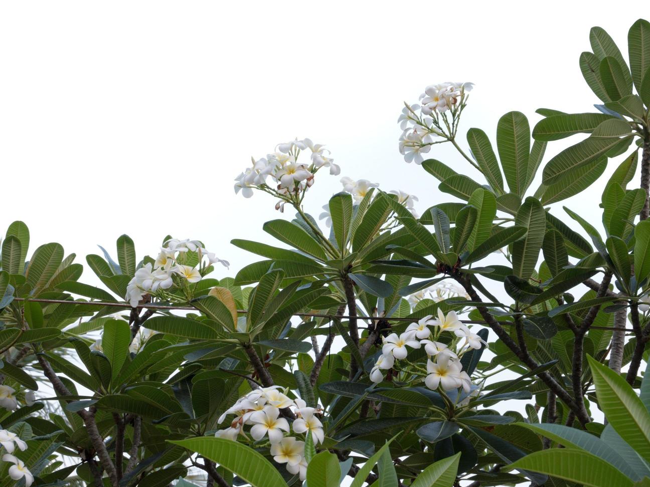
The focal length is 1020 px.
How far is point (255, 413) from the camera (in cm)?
185.2
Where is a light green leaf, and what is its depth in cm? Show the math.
Position in the image: (514, 149)
Edge pixels: (511, 111), (516, 194)
Apparent span = √((516 − 511)² + (194 − 111)²) = 83 px
True span ≈ 18.9 cm
Distance from the camera = focal length × true span ÷ apparent span = 1020 × 18.9 ÷ 83 = 232.3 cm
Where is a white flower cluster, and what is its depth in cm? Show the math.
Position in the image: (434, 349)
Edge pixels: (379, 355), (484, 343)
Apparent span = √((484 − 379)² + (355 − 343)²) = 106 px
True span ≈ 20.3 cm
Distance from the camera = focal length × true span ÷ apparent span = 1020 × 20.3 ÷ 106 = 195.3 cm
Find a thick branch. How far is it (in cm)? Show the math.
Position in the image: (517, 348)
Edge pixels: (449, 271), (586, 422)
Apparent span = √((586 − 449)² + (422 − 271)²) = 204 px
True span ≈ 41.4 cm
Distance from the camera = focal length × true span ÷ apparent span = 1020 × 41.4 ÷ 204 = 207.0 cm
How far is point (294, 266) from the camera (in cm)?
212.4
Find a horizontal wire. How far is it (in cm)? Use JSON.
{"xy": [343, 317], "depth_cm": 213.7}
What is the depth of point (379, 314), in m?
2.448
